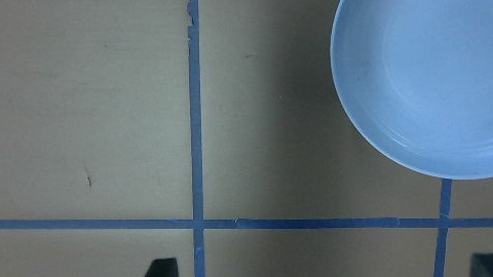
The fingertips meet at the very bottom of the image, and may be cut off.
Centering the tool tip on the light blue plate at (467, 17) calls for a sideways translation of 0.149 m right.
